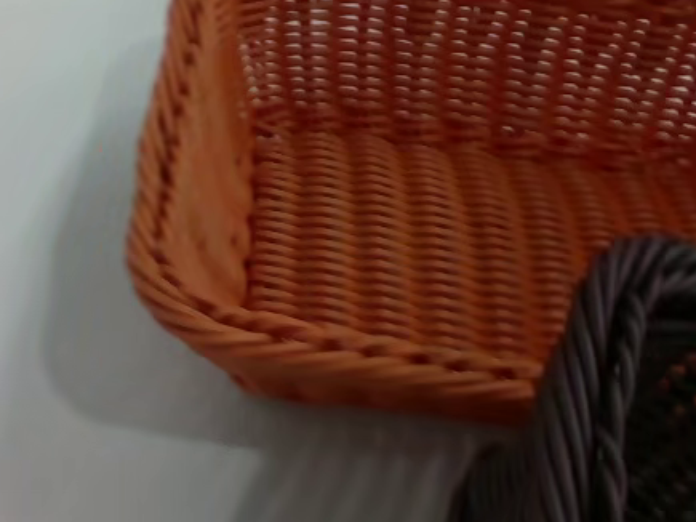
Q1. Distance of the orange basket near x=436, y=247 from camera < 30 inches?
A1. yep

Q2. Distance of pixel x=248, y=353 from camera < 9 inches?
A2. nope

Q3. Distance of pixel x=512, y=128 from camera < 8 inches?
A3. nope

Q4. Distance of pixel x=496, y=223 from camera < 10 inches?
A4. nope

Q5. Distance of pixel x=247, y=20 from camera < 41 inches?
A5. yep

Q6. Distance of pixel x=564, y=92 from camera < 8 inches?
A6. nope

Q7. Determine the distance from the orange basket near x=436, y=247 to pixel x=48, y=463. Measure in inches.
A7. roughly 7.1 inches

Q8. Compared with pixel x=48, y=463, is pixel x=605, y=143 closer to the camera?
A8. nope

